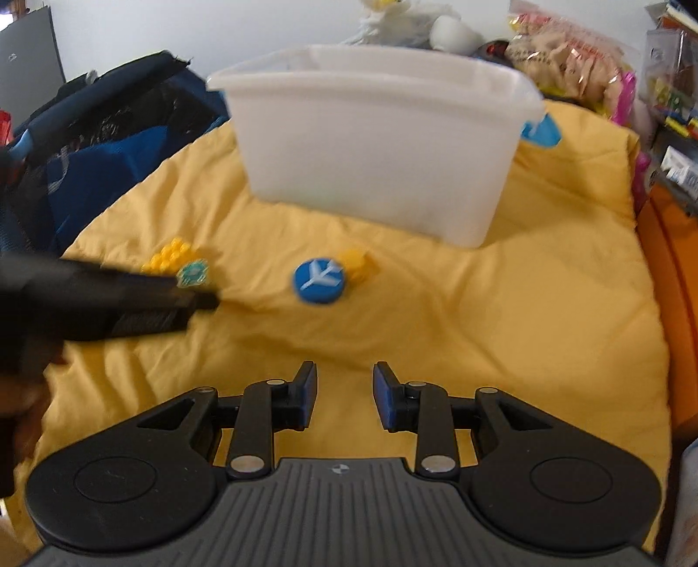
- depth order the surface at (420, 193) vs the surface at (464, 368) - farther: surface at (420, 193)
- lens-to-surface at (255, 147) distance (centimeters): 24.9
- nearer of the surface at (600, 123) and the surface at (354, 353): surface at (354, 353)
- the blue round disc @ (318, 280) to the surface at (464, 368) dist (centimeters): 11.3
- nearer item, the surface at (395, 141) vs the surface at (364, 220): surface at (395, 141)
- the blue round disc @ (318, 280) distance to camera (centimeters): 22.2
